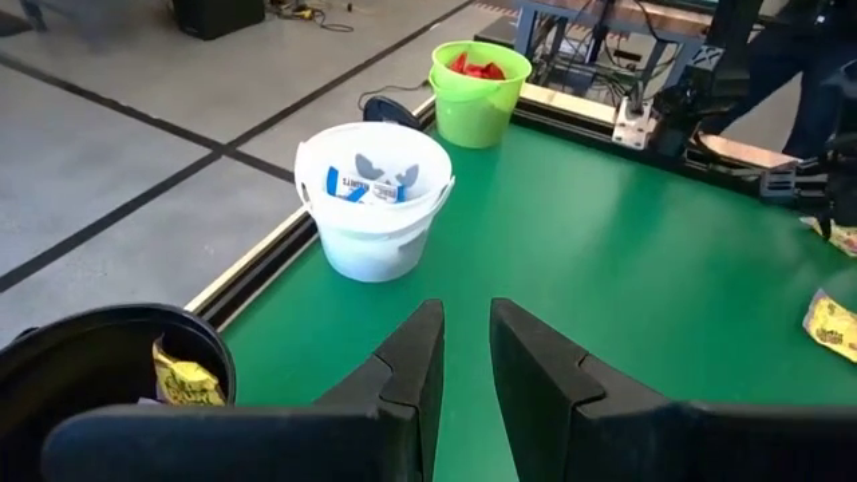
Does the end effector have to travel left to line up with the white bucket at pixel (372, 234)? Return a boolean.
true

Approach-axis distance from fingertips to the white bucket at pixel (372, 234), please. (Unit: cm)
27.6

